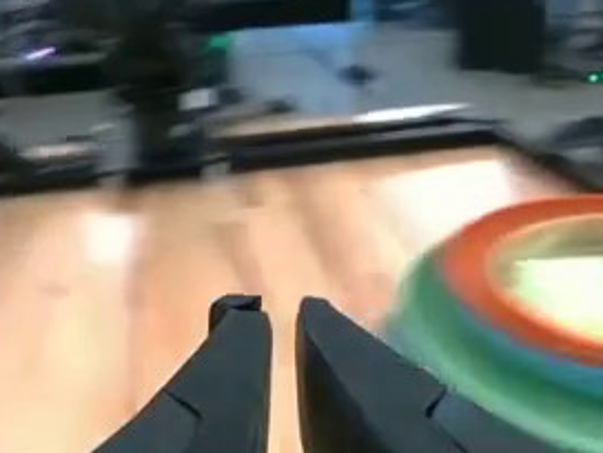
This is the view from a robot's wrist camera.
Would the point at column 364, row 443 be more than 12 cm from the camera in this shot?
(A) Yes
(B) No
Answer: (B)
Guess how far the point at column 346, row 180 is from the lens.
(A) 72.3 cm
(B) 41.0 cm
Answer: (A)
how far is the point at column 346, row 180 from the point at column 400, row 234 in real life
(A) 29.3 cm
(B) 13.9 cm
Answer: (B)
